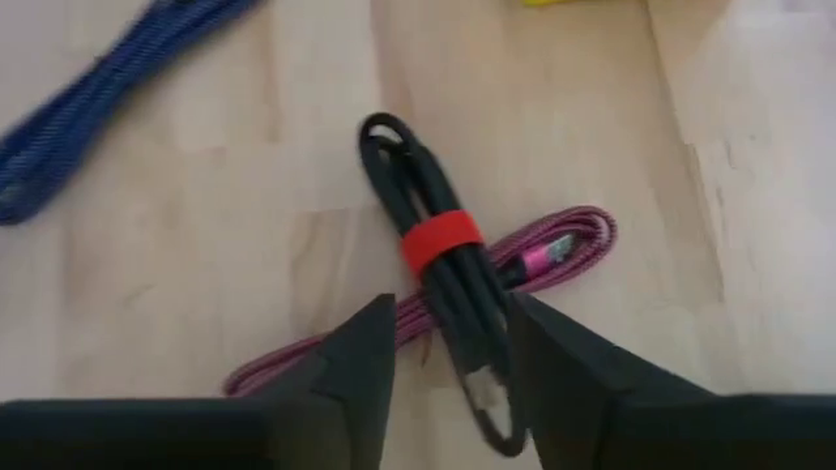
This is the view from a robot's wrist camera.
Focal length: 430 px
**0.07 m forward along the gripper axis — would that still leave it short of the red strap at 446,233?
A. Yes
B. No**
B. No

